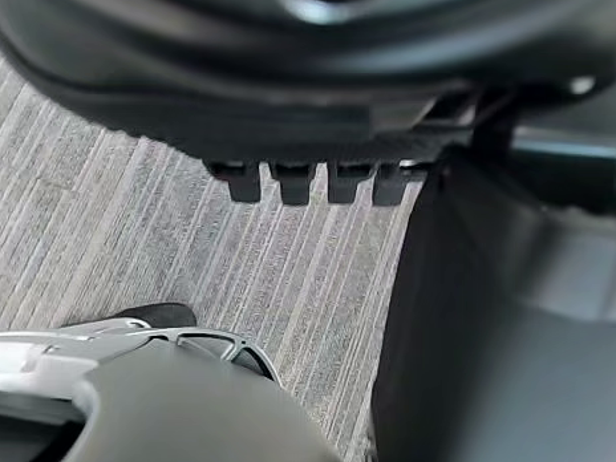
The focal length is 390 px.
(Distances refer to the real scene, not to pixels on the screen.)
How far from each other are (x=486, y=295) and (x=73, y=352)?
0.378 ft

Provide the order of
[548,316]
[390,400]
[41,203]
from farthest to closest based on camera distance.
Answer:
1. [41,203]
2. [390,400]
3. [548,316]

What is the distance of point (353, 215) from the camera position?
2.365 feet

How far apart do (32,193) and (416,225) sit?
65.5cm

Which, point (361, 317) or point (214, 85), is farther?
point (361, 317)

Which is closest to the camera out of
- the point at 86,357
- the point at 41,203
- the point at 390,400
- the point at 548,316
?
the point at 548,316

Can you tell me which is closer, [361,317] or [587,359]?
[587,359]

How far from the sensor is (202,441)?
0.227 feet

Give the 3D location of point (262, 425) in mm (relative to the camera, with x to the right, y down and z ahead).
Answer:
(-9, 39, 79)

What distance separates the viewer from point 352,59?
4.8cm

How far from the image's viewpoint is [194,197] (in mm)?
642

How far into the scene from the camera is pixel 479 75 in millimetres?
49

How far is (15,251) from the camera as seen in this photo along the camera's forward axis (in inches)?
21.75

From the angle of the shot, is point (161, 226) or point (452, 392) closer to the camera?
point (452, 392)

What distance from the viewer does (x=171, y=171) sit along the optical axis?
0.635 m

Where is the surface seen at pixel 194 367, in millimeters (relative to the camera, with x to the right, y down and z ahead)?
(-28, 33, 96)

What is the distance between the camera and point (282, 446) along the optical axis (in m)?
0.075

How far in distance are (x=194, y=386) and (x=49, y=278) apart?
1.933 feet

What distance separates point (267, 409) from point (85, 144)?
24.86 inches

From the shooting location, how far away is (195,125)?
0.062 meters

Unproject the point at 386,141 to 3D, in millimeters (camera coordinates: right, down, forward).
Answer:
(13, -15, 67)
